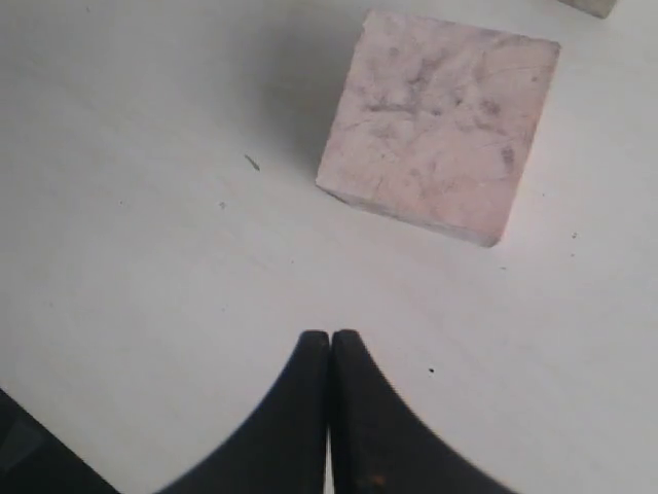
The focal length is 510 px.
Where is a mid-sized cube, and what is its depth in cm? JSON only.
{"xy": [428, 149], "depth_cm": 20.0}
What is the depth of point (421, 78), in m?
0.203
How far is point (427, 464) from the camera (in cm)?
6.7
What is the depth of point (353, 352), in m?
0.104
